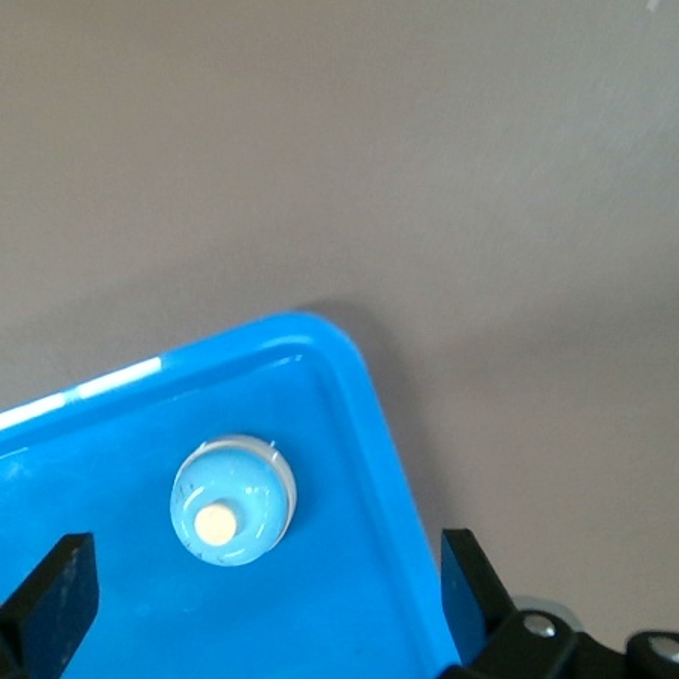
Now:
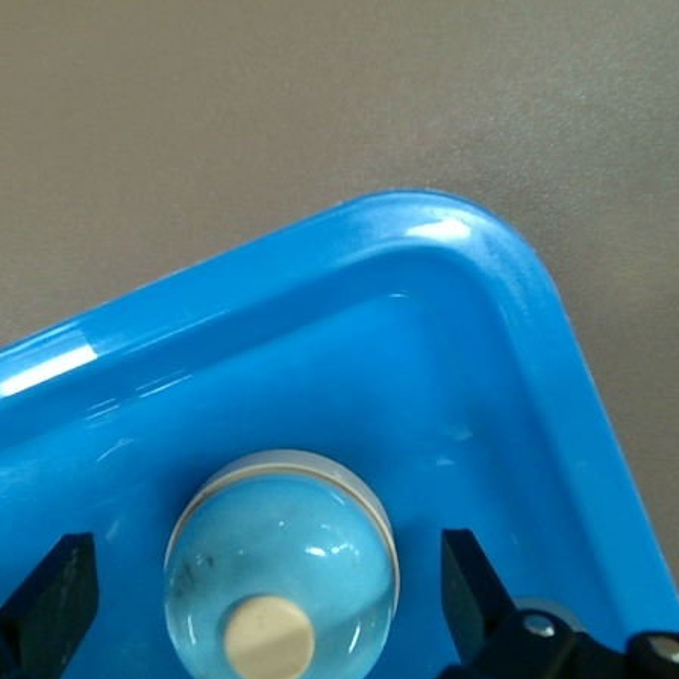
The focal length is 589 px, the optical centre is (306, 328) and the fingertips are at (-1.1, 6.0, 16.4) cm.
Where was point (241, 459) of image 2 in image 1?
[218, 439]
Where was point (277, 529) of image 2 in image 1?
[228, 476]
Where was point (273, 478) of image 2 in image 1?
[230, 450]
